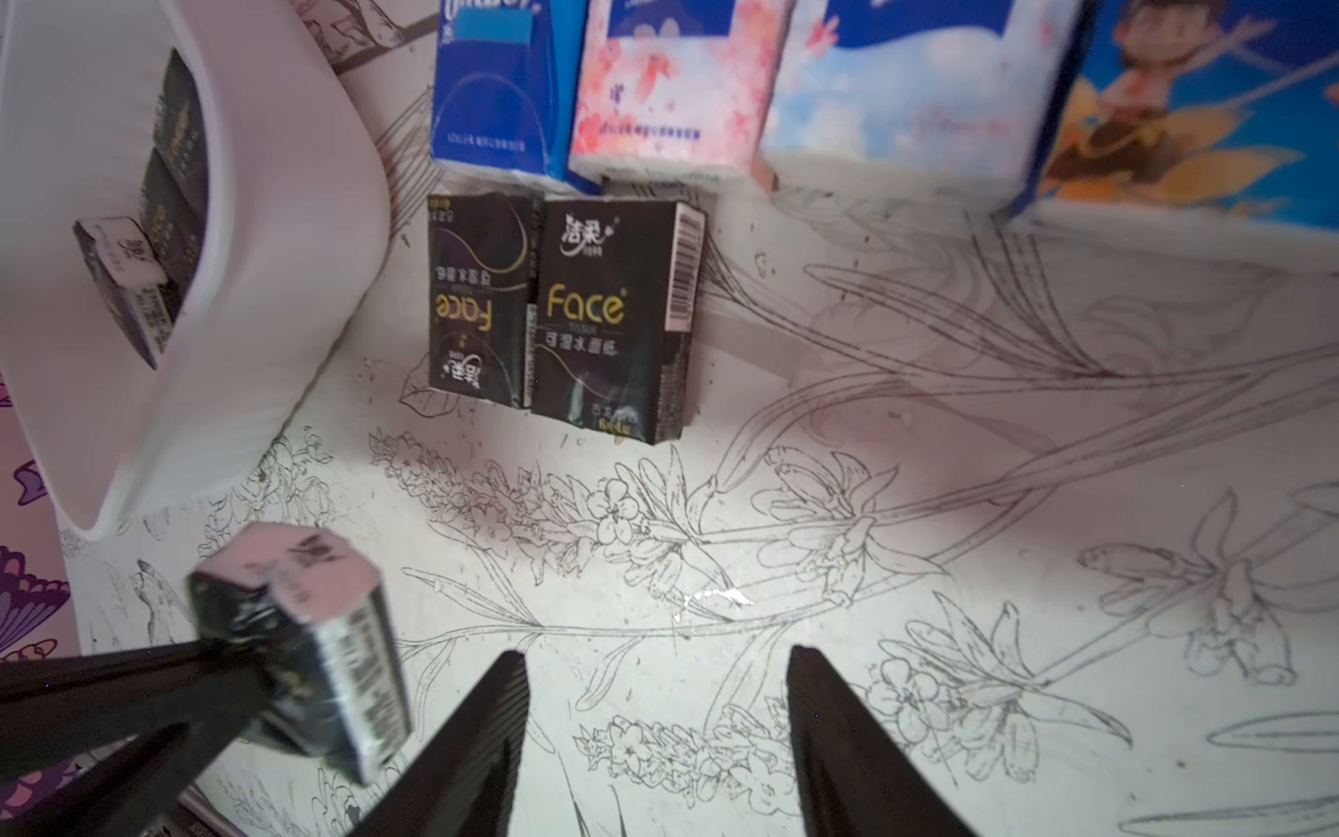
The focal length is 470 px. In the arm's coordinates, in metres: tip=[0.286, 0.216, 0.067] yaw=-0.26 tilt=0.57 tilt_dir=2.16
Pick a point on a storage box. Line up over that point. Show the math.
Storage box: at (290, 217)
Going straight down, the gripper lands at: (744, 564)
Offset right in the picture ≈ -0.140 m
Offset up in the picture ≈ 0.103 m
Picture right, in the arm's axes = (cos(yaw), sin(yaw)) = (cos(-0.26), sin(-0.26)) = (0.966, -0.257)
Picture up, in the arm's axes = (-sin(yaw), cos(yaw)) = (0.257, 0.966)
Move = offset right × picture right + offset up × picture up = -0.140 × (0.966, -0.257) + 0.103 × (0.257, 0.966) = (-0.109, 0.135) m
New position = tip + move = (0.286, 0.216) + (-0.109, 0.135) = (0.177, 0.351) m
Length of the move = √((-0.109)² + 0.135²) = 0.174 m
Lined up already (within 0.02 m)? 0.174 ≥ 0.02, so no
